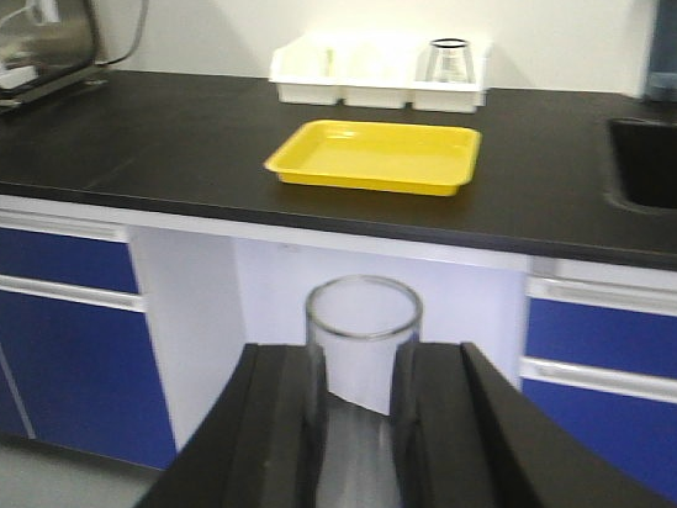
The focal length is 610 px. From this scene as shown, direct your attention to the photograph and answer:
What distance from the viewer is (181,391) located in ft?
4.279

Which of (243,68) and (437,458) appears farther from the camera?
(243,68)

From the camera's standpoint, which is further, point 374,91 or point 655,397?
point 374,91

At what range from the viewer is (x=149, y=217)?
3.274 ft

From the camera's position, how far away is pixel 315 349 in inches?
4.51

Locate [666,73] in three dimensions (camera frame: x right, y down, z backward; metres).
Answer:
(0.716, -0.395, -1.304)

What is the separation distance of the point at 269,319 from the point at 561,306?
80.4cm

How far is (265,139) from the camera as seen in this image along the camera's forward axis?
120.6 cm

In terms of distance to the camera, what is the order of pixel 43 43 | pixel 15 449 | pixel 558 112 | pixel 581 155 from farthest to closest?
pixel 15 449, pixel 43 43, pixel 558 112, pixel 581 155

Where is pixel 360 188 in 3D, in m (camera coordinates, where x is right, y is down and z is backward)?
(0.036, -0.107, -0.973)

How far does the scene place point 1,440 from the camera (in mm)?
1639

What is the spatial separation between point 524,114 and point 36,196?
0.958m

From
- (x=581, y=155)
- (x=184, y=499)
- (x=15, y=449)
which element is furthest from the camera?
(x=15, y=449)

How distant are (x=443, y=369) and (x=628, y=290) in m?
0.820

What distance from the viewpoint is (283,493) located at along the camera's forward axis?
0.262 feet

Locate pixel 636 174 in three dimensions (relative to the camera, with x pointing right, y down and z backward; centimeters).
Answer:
(61.8, -16.5, -124.7)

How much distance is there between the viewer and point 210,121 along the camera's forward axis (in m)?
1.323

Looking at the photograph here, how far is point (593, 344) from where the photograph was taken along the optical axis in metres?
0.895

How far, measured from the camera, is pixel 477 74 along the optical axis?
4.145ft

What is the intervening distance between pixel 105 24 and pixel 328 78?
754 millimetres

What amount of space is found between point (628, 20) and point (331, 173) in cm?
83.0

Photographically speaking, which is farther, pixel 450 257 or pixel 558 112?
pixel 558 112
